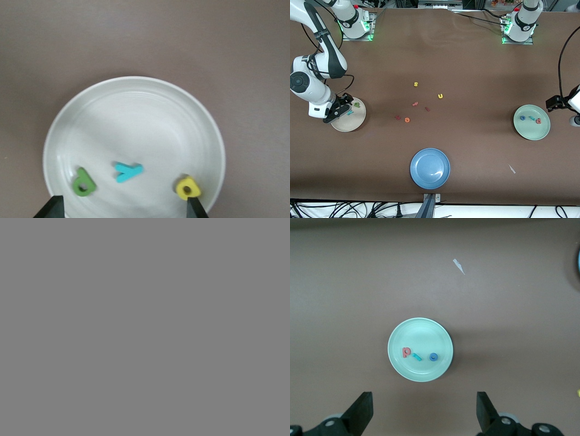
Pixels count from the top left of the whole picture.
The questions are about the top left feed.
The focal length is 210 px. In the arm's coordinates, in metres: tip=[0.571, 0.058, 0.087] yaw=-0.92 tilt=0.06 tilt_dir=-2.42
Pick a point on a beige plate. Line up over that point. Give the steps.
Beige plate: at (129, 102)
Going straight down, the gripper lands at: (131, 162)
Gap right in the picture ≈ 0.000 m
Gap up in the picture ≈ 0.071 m
Picture right, in the arm's axes = (cos(yaw), sin(yaw)) = (cos(-0.92), sin(-0.92)) = (0.606, -0.796)
Picture up, in the arm's axes = (-sin(yaw), cos(yaw)) = (0.796, 0.606)
Move = gap right × picture right + gap up × picture up = 0.000 × (0.606, -0.796) + 0.071 × (0.796, 0.606) = (0.057, 0.043) m
Goal = tip + move = (0.571, 0.058) + (0.057, 0.043) = (0.628, 0.101) m
Length of the move = √(0.057² + 0.043²) = 0.071 m
Lined up already (within 0.02 m)? 0.071 ≥ 0.02, so no
